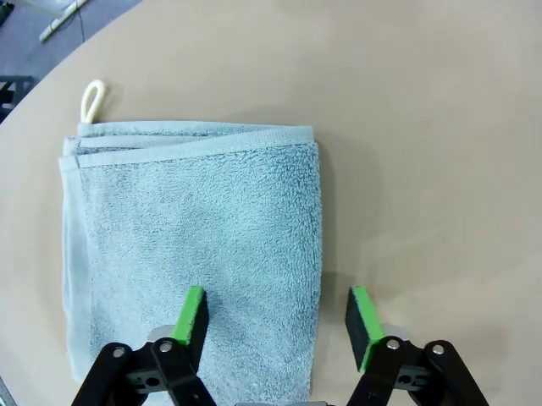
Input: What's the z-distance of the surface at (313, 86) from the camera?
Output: 14.4 centimeters
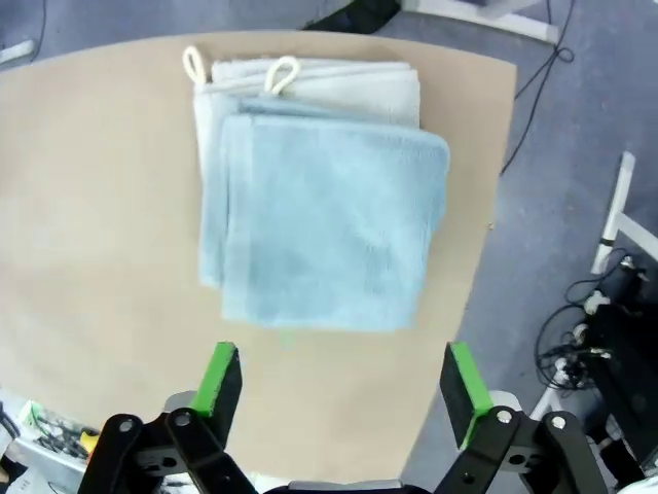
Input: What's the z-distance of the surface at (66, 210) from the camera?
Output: 34.2 centimeters
